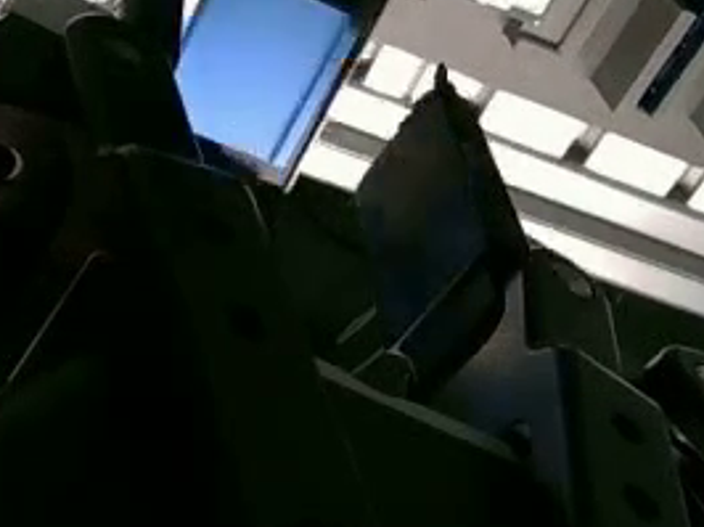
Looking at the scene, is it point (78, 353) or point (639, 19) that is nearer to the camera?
point (78, 353)

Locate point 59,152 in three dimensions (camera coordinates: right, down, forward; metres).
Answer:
(-0.030, -0.011, 0.105)

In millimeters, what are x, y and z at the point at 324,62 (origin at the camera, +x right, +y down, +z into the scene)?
(-4, -28, 145)

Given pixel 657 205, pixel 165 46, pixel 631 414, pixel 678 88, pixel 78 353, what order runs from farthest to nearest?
pixel 657 205, pixel 678 88, pixel 165 46, pixel 631 414, pixel 78 353

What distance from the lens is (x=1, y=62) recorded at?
0.104 metres

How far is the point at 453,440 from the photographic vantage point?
0.311ft

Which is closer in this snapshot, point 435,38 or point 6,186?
point 6,186

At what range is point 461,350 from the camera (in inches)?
4.92

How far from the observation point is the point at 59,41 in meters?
0.111

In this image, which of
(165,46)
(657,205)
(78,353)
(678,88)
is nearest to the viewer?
(78,353)

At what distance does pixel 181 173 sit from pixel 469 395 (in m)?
0.042

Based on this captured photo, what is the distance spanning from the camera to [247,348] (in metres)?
0.080

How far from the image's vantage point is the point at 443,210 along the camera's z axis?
0.469ft

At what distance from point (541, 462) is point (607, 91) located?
0.234 meters

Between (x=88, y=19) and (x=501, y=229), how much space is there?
0.057m

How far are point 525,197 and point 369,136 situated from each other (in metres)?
0.059

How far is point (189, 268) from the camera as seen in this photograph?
8.4 cm

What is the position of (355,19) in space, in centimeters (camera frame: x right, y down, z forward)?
(0.1, -3.3, 14.2)

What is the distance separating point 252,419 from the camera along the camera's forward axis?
74 millimetres

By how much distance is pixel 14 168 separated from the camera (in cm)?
10.3

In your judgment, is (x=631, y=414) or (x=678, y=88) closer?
(x=631, y=414)

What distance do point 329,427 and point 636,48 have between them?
251 millimetres
